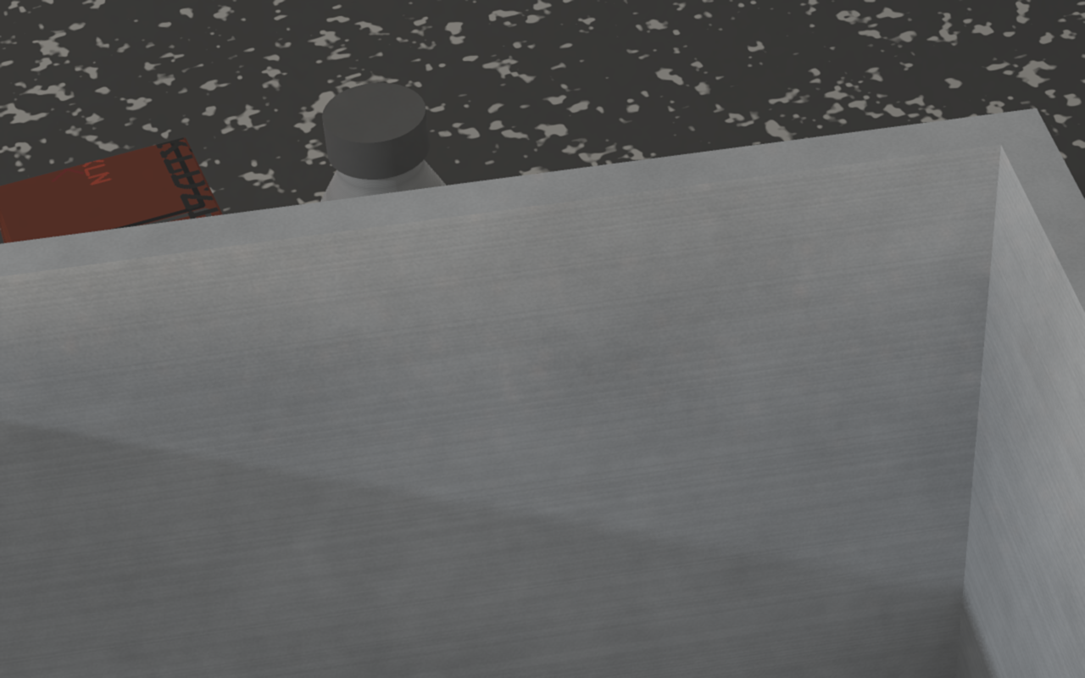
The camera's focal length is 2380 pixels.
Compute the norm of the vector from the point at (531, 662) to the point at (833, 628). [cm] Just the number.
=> 9.3
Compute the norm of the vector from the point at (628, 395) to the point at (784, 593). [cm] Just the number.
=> 9.9
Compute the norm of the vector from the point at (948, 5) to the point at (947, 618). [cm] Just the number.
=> 41.2
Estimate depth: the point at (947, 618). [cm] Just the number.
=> 73.4
